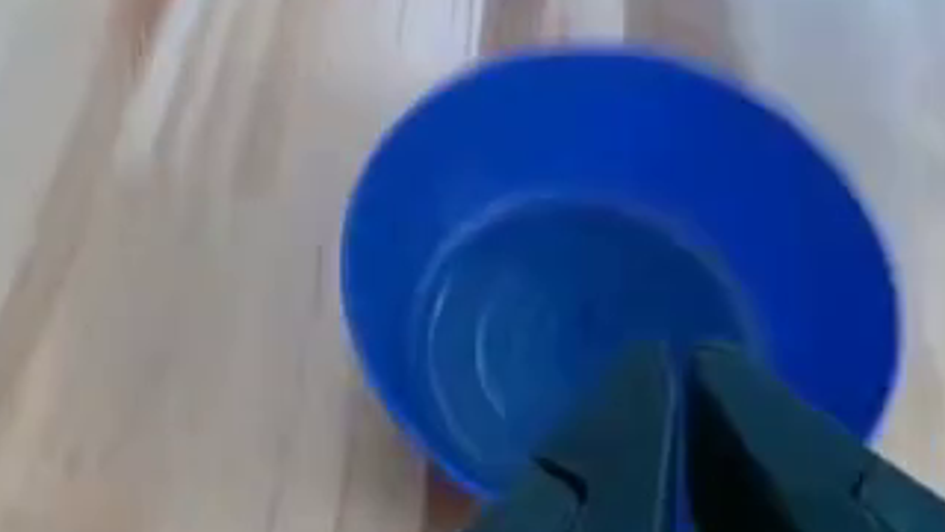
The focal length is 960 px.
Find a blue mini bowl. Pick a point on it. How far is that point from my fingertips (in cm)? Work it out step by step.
Where the fingertips would meet: pixel (684, 378), depth ≈ 10.9 cm
Blue mini bowl: pixel (598, 208), depth ≈ 24.9 cm
Ahead = object depth - fingertip depth = 24.9 - 10.9 = 14.0 cm
Right of the fingertips ≈ -0.9 cm
Down from the fingertips ≈ -2.0 cm
Total distance = sqrt(ahead^2 + right^2 + down^2) = sqrt(14.0^2 + (-0.9)^2 + (-2.0)^2) = 14.2 cm
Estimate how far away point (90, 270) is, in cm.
22.7
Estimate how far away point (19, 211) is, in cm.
23.2
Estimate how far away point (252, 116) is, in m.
0.260
